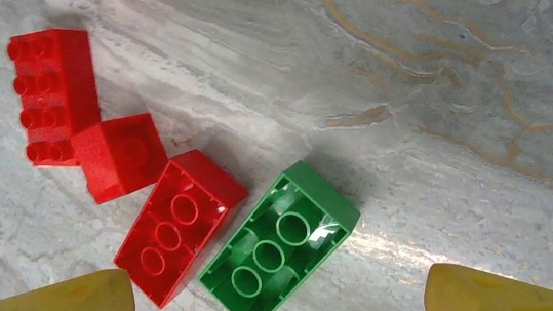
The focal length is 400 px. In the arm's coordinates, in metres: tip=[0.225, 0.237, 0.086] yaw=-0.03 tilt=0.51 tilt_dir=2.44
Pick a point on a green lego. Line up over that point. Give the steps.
Green lego: at (302, 219)
Spot straight below the gripper: (339, 216)
Offset right in the image ≈ -0.013 m
Offset up in the image ≈ -0.001 m
Image right, in the arm's axes = (cos(yaw), sin(yaw)) = (cos(-0.03), sin(-0.03)) = (1.000, -0.030)
Image up, in the arm's axes = (-sin(yaw), cos(yaw)) = (0.030, 1.000)
Move = offset right × image right + offset up × image up = -0.013 × (1.000, -0.030) + (-0.001) × (0.030, 1.000) = (-0.013, -0.001) m
New position = tip + move = (0.225, 0.237) + (-0.013, -0.001) = (0.212, 0.236) m
Length of the move = √((-0.013)² + (-0.001)²) = 0.013 m
Lined up to begin with (within 0.02 m)? 0.013 < 0.02, so yes
